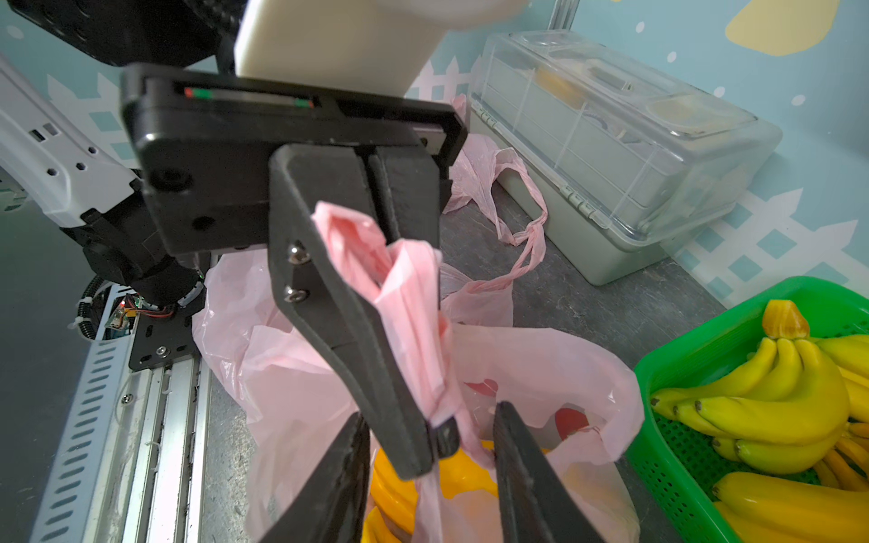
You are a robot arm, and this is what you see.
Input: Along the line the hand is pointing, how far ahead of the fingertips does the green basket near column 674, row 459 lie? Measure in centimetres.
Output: 9.2 centimetres
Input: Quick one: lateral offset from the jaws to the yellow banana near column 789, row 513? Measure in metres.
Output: right 0.275 metres
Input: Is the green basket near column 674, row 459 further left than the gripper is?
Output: nope
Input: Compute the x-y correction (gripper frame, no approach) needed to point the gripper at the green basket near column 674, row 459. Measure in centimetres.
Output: right 19.7 centimetres and down 15.3 centimetres
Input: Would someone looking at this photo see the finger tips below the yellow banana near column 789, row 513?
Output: nope
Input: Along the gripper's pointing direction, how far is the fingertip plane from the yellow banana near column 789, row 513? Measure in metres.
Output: 0.068 metres
